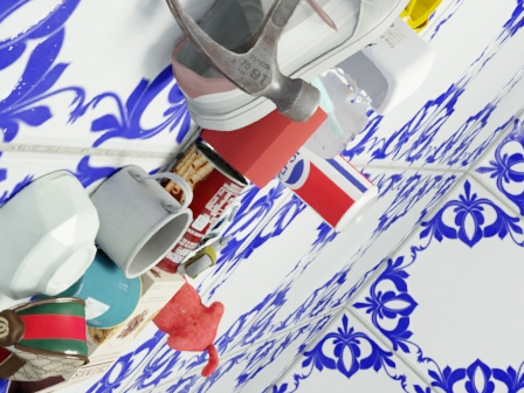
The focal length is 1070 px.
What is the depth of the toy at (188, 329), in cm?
136.8
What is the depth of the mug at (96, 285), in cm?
99.3
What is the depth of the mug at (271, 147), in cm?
105.6
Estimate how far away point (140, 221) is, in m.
0.935
